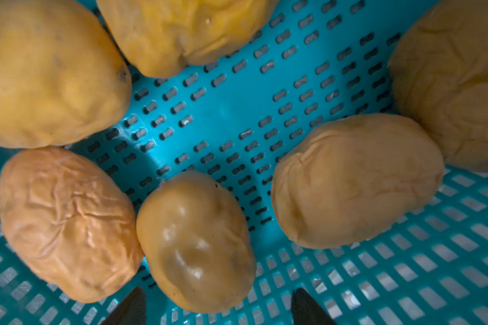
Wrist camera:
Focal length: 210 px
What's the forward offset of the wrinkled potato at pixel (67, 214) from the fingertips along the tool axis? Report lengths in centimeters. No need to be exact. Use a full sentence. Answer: The approach depth from the fingertips to the wrinkled potato at pixel (67, 214) is about 2 cm.
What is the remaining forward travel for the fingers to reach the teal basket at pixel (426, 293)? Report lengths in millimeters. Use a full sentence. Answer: Depth-wise, along the approach, the teal basket at pixel (426, 293) lies in front of the fingers by 8 mm.
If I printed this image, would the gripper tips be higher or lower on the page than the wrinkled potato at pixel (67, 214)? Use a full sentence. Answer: The gripper tips are lower in the image.
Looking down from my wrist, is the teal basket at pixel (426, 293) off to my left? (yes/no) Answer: No.
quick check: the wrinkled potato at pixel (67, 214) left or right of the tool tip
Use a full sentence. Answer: Relative to the gripper, the wrinkled potato at pixel (67, 214) is on the left.
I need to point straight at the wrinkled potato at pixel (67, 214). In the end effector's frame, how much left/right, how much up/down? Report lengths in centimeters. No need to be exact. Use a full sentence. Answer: The alignment correction needed for the wrinkled potato at pixel (67, 214) in the gripper's frame is 7 cm to the left and 3 cm up.
